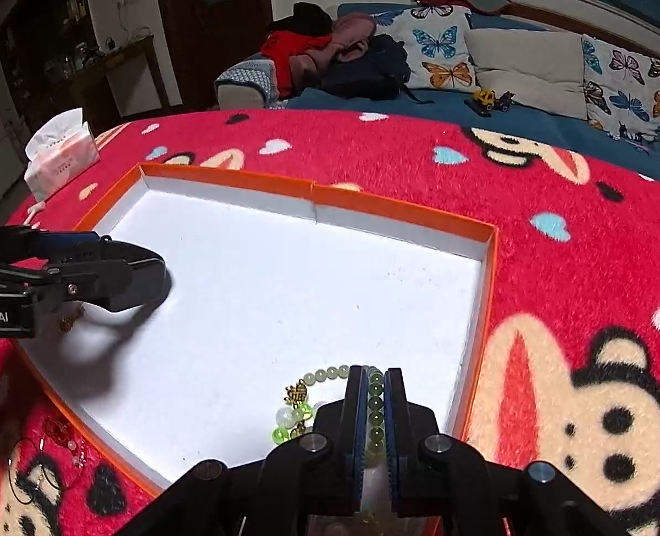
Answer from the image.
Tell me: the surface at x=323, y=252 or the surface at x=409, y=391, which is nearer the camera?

surface at x=409, y=391

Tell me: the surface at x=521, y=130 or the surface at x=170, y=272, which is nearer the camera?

surface at x=170, y=272

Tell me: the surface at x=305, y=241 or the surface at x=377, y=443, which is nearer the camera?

surface at x=377, y=443

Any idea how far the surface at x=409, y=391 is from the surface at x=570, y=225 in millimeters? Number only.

180

